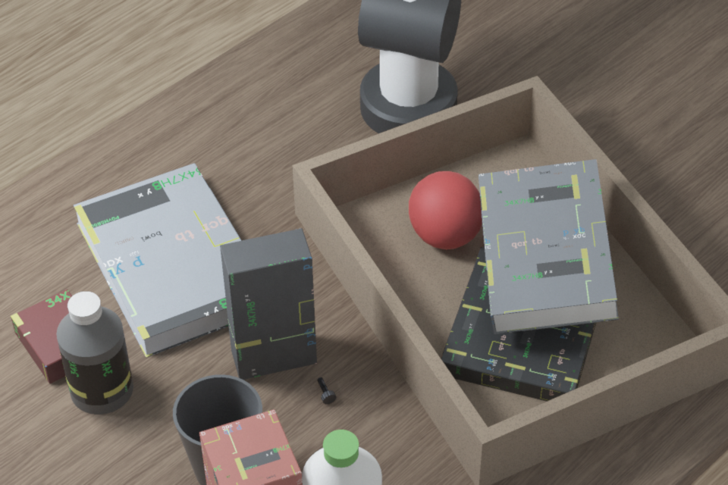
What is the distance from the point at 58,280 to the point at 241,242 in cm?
27.8

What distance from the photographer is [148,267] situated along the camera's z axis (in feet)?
5.578

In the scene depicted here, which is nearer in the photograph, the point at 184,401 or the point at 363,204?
the point at 184,401

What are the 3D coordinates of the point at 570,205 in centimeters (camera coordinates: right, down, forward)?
(20.7, -3.7, 165.4)

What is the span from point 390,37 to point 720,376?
499mm

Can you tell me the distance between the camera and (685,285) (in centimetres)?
165.1

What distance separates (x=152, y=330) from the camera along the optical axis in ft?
5.395

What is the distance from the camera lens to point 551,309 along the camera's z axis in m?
1.589

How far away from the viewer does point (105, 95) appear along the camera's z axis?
299.3 centimetres

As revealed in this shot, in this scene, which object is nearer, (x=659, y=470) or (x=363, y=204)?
(x=659, y=470)

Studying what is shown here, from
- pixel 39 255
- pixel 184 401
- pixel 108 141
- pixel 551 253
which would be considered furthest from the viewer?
pixel 108 141

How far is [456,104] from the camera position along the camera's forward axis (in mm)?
1871

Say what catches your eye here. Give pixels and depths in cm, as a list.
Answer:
- bolt (326, 394): 160.9 cm

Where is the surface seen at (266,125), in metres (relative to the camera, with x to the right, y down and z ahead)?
(-0.111, -0.134, 1.881)

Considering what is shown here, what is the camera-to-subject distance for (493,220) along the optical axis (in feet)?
5.446

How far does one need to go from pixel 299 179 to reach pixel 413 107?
192mm

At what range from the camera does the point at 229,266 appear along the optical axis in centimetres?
152.4

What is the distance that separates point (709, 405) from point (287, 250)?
0.444m
